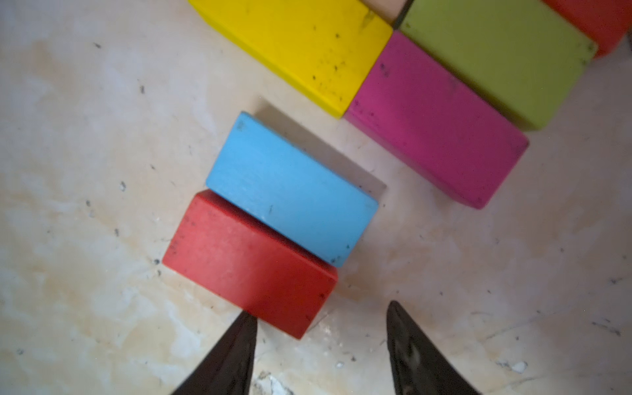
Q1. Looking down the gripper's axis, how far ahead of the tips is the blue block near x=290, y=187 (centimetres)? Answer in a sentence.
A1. In the pointing direction, the distance still to close between the jaws and the blue block near x=290, y=187 is 0.8 cm.

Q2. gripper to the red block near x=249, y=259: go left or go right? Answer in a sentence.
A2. To bring the tool in line with the red block near x=249, y=259, nudge it left.

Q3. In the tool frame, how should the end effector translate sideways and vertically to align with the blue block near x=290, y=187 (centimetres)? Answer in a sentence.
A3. To line the gripper up with the blue block near x=290, y=187 in its own frame, it should move 1.0 cm to the left and 5.5 cm up.

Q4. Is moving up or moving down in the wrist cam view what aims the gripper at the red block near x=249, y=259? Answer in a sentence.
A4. To be aimed dead at the red block near x=249, y=259, I should move in my camera view up.

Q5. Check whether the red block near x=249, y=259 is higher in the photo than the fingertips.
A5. Yes.

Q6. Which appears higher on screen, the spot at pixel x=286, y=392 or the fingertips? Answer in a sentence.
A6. The fingertips are higher in the picture.

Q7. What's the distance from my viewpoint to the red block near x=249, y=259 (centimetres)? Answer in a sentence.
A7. From where the picture was taken, the red block near x=249, y=259 is about 8.0 cm away.

